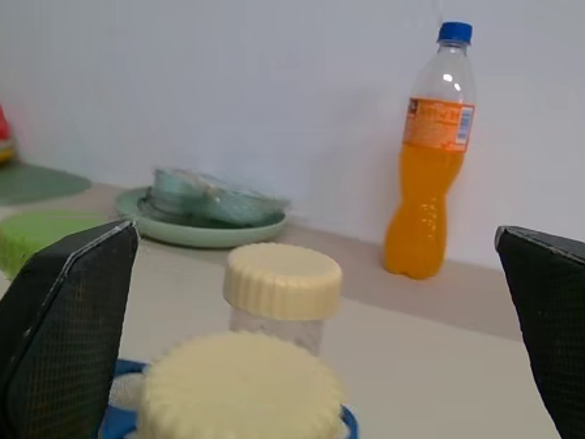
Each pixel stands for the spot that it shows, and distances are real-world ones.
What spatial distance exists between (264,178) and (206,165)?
0.265ft

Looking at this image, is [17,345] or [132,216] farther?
[132,216]

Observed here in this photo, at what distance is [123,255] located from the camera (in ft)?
0.303

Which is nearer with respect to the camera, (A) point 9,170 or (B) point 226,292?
(B) point 226,292

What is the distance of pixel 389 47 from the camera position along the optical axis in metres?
0.569

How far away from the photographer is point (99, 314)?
0.080 metres

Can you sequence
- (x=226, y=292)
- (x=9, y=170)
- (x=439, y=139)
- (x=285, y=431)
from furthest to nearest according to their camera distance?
(x=9, y=170), (x=439, y=139), (x=226, y=292), (x=285, y=431)

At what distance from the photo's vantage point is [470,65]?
19.51 inches

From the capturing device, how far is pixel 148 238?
1.720 feet

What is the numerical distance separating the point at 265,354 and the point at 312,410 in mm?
18

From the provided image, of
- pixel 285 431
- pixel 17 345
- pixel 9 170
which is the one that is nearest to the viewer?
pixel 17 345

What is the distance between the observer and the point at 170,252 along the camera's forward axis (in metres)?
0.502

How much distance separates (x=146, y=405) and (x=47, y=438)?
0.021 meters

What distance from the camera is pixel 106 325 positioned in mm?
83

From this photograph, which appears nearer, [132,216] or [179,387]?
[179,387]

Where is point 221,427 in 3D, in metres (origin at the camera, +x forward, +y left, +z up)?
(0.079, 0.011, -0.032)

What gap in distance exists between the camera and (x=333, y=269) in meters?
0.154

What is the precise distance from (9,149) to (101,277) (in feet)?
2.529

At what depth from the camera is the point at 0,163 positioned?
29.19 inches

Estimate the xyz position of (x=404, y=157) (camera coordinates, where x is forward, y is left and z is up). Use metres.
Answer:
(0.507, -0.108, 0.061)

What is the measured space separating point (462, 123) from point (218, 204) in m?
0.253

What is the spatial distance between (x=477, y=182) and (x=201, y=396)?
53.3 cm

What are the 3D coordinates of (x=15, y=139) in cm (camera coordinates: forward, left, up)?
(75.2, 41.8, 12.1)
